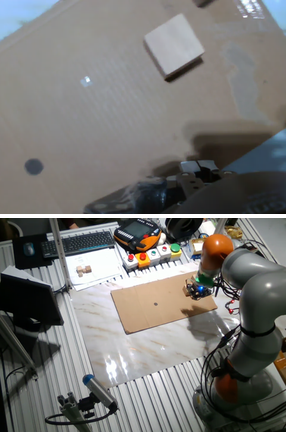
Can you tell how far the block at (173, 45) is from the camera?
A. 28.9cm
B. 17.1cm
A. 28.9cm
Find the distance between the surface at (83, 184) and the camera.
A. 34.0cm
B. 12.5cm
C. 20.6cm
A. 34.0cm
Work out how far the block at (173, 45) is from the surface at (9, 184).
A. 57.4cm
B. 125.3cm
C. 26.3cm
C. 26.3cm
Say the depth of the surface at (257, 118).
A. 55.4cm
B. 33.4cm
B. 33.4cm
